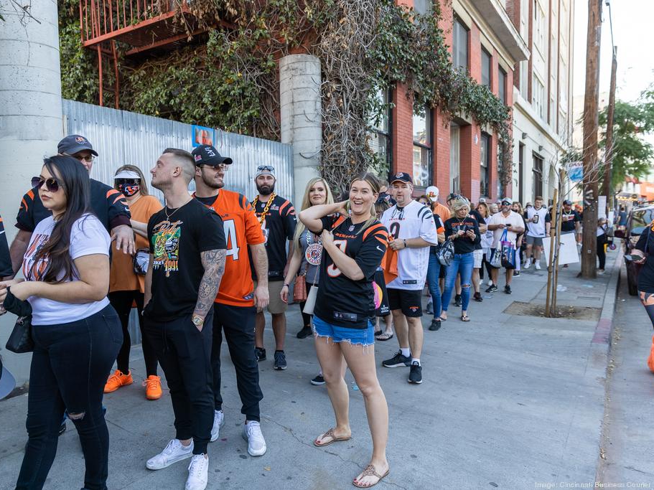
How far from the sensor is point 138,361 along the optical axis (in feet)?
16.6

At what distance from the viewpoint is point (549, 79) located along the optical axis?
28.7 metres

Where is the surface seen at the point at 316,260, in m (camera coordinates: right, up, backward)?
(-0.11, -0.15, -4.60)

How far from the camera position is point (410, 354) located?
5.04 m

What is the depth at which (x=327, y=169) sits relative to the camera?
8455 mm

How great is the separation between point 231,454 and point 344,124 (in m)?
6.45

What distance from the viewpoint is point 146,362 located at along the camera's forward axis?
165 inches

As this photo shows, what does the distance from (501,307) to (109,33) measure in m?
8.91

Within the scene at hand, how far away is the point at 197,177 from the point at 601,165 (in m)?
9.14

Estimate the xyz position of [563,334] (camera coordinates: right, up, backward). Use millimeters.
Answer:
(3231, -1225, -6581)

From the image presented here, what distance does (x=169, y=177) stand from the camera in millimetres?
2831

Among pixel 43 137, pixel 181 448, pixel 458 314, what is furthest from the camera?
pixel 458 314

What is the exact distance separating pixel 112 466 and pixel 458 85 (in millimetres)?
12504

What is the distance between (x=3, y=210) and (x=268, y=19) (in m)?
5.84

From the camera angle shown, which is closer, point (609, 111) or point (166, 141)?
point (166, 141)

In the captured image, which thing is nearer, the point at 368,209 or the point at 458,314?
the point at 368,209

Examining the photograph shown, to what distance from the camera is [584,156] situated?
10.5 metres

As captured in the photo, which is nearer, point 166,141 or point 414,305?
point 414,305

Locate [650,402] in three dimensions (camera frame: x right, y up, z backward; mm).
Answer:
(2962, -1443, -4442)

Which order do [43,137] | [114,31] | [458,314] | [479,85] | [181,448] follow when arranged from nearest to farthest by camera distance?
[181,448]
[43,137]
[458,314]
[114,31]
[479,85]

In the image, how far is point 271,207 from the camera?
4922 mm

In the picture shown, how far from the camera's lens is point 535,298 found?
30.3ft

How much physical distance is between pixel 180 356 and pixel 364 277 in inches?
47.3
